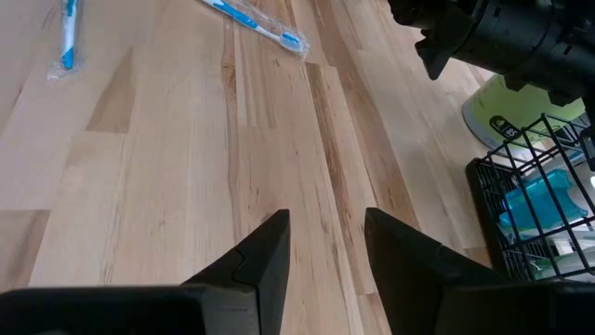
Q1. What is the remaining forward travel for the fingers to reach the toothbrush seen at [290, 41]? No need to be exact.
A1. Something like 33 centimeters.

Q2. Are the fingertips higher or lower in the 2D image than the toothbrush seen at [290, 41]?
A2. The fingertips are lower in the 2D image.

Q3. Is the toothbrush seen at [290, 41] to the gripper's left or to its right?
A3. I'm going with left.

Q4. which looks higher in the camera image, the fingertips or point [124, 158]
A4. In the camera image, point [124, 158] appears higher than the fingertips.

